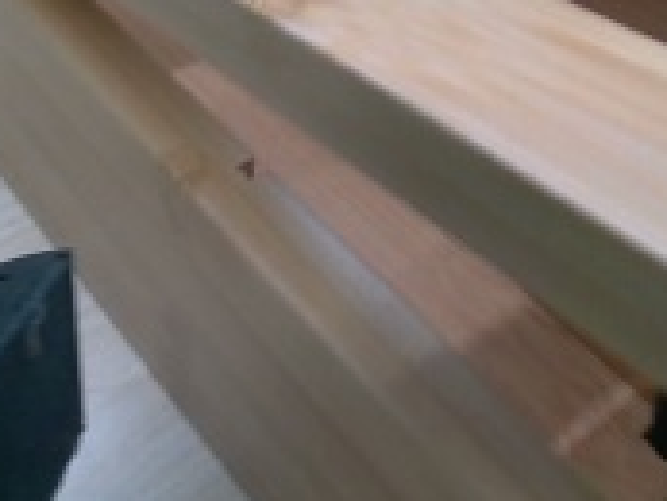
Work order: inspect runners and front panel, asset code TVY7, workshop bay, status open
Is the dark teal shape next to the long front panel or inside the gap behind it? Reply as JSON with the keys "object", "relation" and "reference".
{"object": "dark teal shape", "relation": "next to", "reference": "long front panel"}
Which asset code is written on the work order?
The asset code on the work order is TVY7.
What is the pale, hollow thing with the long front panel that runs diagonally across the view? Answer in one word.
Drawer
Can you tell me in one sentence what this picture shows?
It is a blurry close-up of what looks like a partly open pale wooden drawer, with a dark teal shape at the left edge.
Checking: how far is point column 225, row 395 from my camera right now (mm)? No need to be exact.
Roughly 147 mm.
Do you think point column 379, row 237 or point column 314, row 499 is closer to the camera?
That would be point column 314, row 499.
